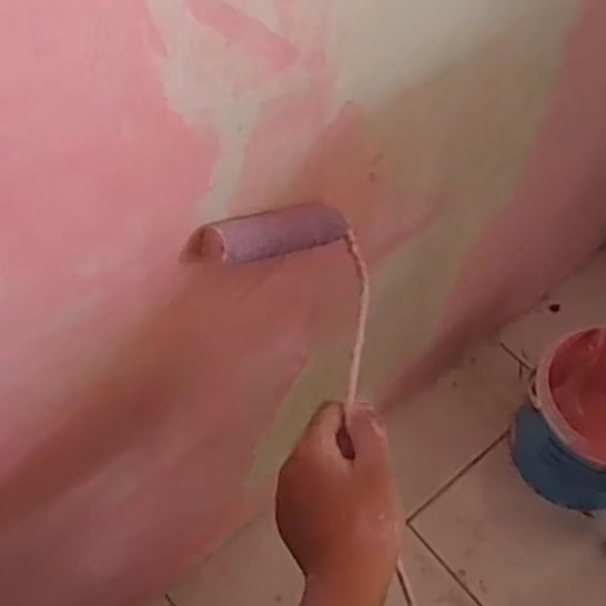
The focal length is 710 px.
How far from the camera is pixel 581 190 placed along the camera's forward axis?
102.1 cm

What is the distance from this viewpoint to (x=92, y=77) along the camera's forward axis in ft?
1.033

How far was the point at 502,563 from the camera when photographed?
950 millimetres

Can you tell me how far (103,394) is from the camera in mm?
503

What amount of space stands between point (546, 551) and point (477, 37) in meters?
0.719

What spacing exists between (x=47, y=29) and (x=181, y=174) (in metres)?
0.121

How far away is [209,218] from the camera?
1.431 feet

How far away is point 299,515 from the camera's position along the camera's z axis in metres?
0.438

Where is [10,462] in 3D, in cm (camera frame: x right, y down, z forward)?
(-19.9, 10.8, 48.1)

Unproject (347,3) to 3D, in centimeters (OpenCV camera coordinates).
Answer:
(2.5, -16.7, 39.5)

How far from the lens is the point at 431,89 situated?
513mm

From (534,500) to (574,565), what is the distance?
0.094 metres

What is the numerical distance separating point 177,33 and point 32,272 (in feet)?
0.465

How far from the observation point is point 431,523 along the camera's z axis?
960mm

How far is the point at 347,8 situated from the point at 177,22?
11.3cm

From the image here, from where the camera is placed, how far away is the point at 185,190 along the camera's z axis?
0.406m

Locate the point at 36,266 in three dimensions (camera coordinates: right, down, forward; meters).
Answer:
(-0.139, -0.019, 0.367)
